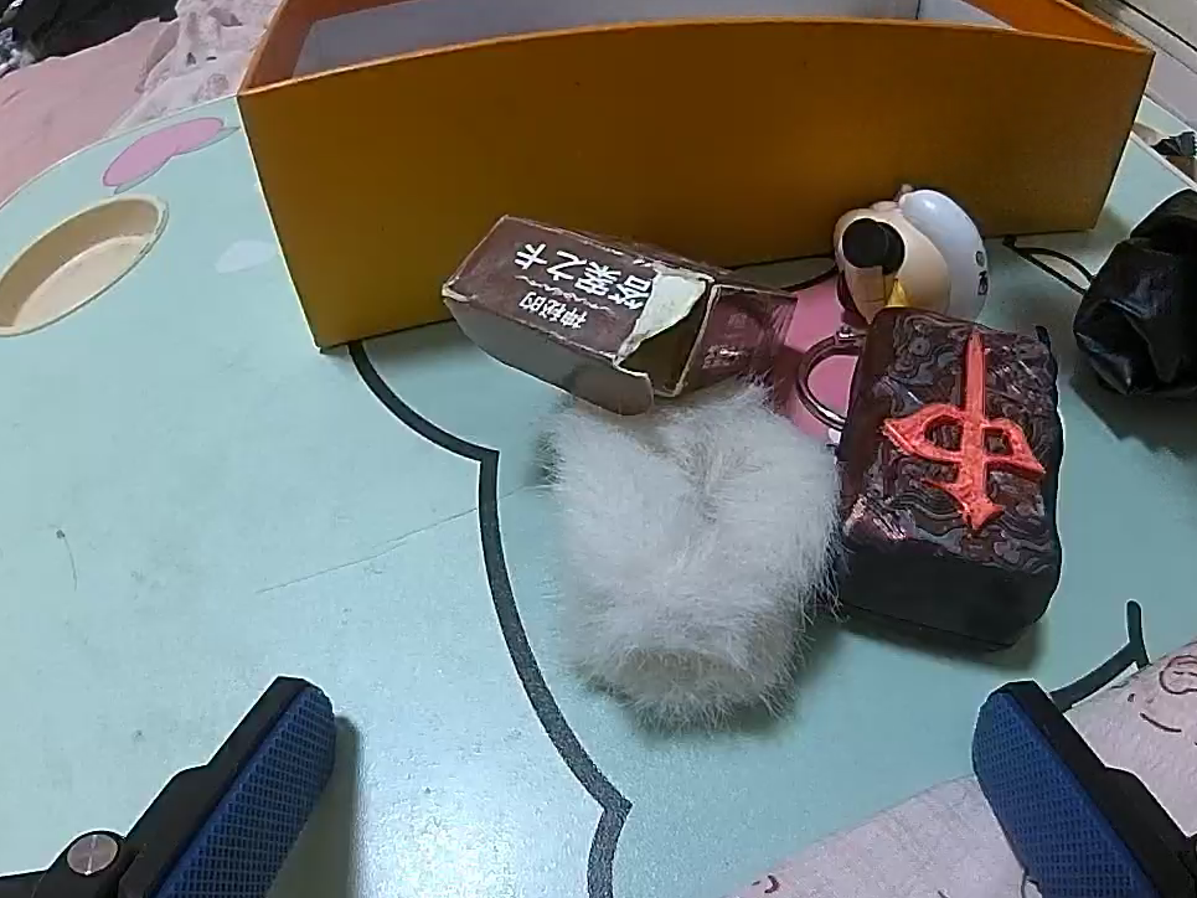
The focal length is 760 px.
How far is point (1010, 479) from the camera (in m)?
0.113
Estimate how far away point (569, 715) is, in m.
0.118
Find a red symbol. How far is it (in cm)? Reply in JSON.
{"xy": [906, 432], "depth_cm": 11.9}
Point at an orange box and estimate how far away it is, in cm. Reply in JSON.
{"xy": [692, 91], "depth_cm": 14.5}
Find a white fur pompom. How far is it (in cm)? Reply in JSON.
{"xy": [692, 510], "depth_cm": 11.2}
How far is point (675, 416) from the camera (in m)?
0.122
